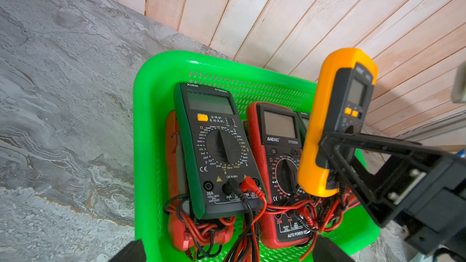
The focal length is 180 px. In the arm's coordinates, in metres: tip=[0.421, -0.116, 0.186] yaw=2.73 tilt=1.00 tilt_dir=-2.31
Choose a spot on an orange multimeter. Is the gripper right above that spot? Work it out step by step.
Orange multimeter: pixel (347, 78)
Spot straight below the gripper: (180, 241)
Gap right in the picture ~ 0.100 m
Gap up in the picture ~ 0.123 m
Picture right, in the arm's axes = (cos(yaw), sin(yaw)) = (cos(2.73), sin(2.73)) = (-0.916, 0.400)
Picture up, in the arm's axes = (-sin(yaw), cos(yaw)) = (-0.400, -0.916)
Move = gap right * picture right + gap up * picture up = 0.100 * (-0.916, 0.400) + 0.123 * (-0.400, -0.916) = (-0.141, -0.073) m
Target = tip + move = (0.421, -0.116) + (-0.141, -0.073) = (0.280, -0.189) m
Length of the move = sqrt((-0.141)**2 + (-0.073)**2) = 0.159 m
Lined up (within 0.02 m)? 0.159 >= 0.02, so no
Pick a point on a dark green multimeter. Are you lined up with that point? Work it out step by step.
Dark green multimeter: pixel (218, 155)
Spot straight below the gripper: (180, 241)
Gap right in the picture ~ 0.022 m
Gap up in the picture ~ 0.078 m
Picture right, in the arm's axes = (cos(yaw), sin(yaw)) = (cos(2.73), sin(2.73)) = (-0.916, 0.400)
Picture up, in the arm's axes = (-sin(yaw), cos(yaw)) = (-0.400, -0.916)
Move = gap right * picture right + gap up * picture up = 0.022 * (-0.916, 0.400) + 0.078 * (-0.400, -0.916) = (-0.051, -0.063) m
Target = tip + move = (0.421, -0.116) + (-0.051, -0.063) = (0.370, -0.179) m
Length of the move = sqrt((-0.051)**2 + (-0.063)**2) = 0.081 m
Lined up (within 0.02 m)? 0.081 >= 0.02, so no
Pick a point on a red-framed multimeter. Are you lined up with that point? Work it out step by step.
Red-framed multimeter: pixel (272, 122)
Spot straight below the gripper: (180, 241)
Gap right in the picture ~ 0.107 m
Gap up in the picture ~ 0.144 m
Picture right, in the arm's axes = (cos(yaw), sin(yaw)) = (cos(2.73), sin(2.73)) = (-0.916, 0.400)
Picture up, in the arm's axes = (-sin(yaw), cos(yaw)) = (-0.400, -0.916)
Move = gap right * picture right + gap up * picture up = 0.107 * (-0.916, 0.400) + 0.144 * (-0.400, -0.916) = (-0.156, -0.089) m
Target = tip + move = (0.421, -0.116) + (-0.156, -0.089) = (0.265, -0.205) m
Length of the move = sqrt((-0.156)**2 + (-0.089)**2) = 0.180 m
Lined up (within 0.02 m)? 0.180 >= 0.02, so no
